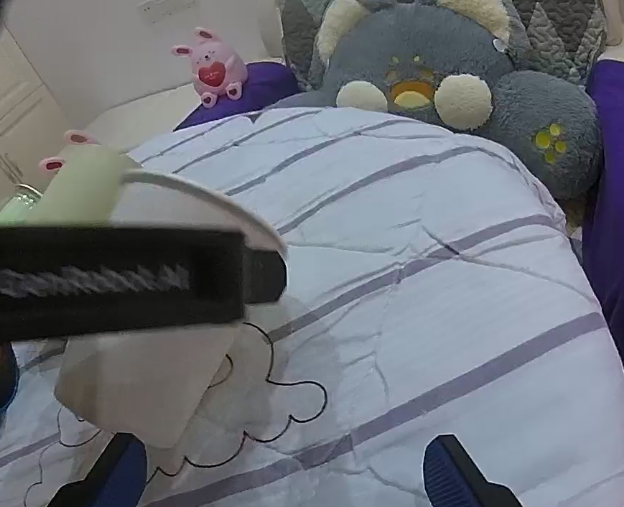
### What's the 3D distance pixel (475, 357) to pixel (240, 91)? In centimeters, please. Answer in JSON.
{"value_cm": 79}

### What's the 3D distance pixel (530, 218) to pixel (401, 362)? In centimeters, please. Answer in JSON.
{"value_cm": 9}

### What's the 3D distance pixel (377, 354) to pixel (425, 81)? In centimeters, please. Answer in JSON.
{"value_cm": 61}

### between pixel (530, 218) and pixel (54, 308) which is further from camera
Answer in JSON.
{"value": "pixel (530, 218)"}

